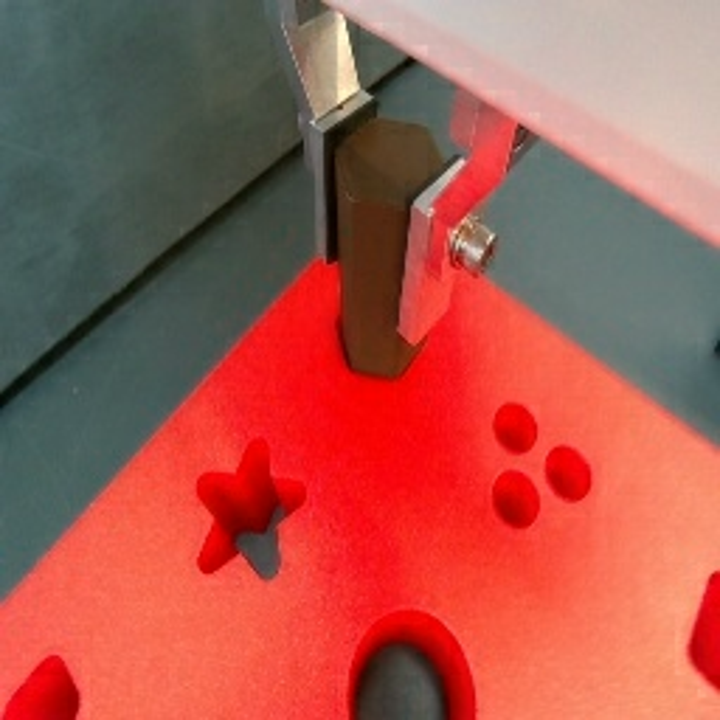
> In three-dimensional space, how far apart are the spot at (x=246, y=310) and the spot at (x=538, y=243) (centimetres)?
17.6 centimetres
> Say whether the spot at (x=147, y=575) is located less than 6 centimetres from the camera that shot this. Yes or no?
no
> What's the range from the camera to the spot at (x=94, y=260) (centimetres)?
24.6 centimetres
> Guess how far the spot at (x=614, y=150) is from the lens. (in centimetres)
6.2 centimetres
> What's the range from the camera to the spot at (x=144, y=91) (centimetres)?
25.3 centimetres
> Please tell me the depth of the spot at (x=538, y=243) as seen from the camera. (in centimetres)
26.4 centimetres
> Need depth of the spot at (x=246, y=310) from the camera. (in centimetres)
25.3 centimetres
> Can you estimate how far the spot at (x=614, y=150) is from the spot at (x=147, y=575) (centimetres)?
15.2 centimetres
